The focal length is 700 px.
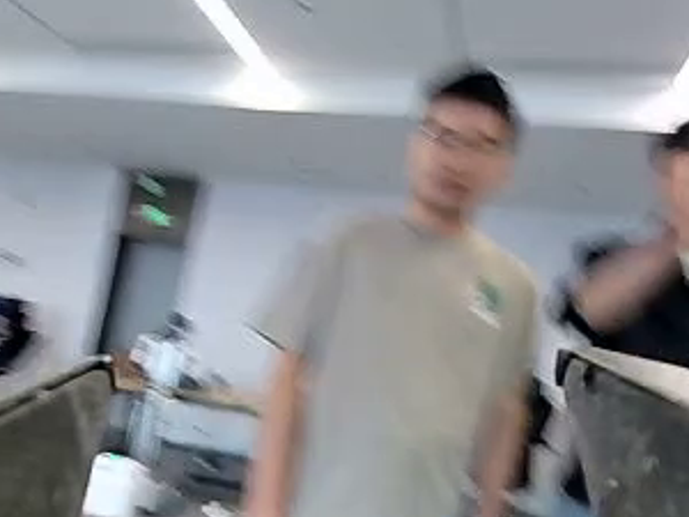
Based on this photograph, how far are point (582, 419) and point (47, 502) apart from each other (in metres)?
0.067

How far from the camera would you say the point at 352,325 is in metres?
1.041

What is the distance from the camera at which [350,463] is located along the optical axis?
101.9cm

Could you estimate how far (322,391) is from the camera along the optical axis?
1.039m

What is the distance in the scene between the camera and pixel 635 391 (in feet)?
0.254

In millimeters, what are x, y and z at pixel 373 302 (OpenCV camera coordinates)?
(43, 67, 1044)

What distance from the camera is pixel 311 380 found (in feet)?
3.446

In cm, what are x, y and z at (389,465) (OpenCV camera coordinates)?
(6.6, 30.7, 101.4)

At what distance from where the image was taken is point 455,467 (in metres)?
1.043

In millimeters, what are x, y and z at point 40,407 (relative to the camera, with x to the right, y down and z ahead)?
(-35, 17, 80)

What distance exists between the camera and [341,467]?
1.021 metres

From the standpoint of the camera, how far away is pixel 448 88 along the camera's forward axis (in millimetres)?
1110

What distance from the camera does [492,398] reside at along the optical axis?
1070 mm
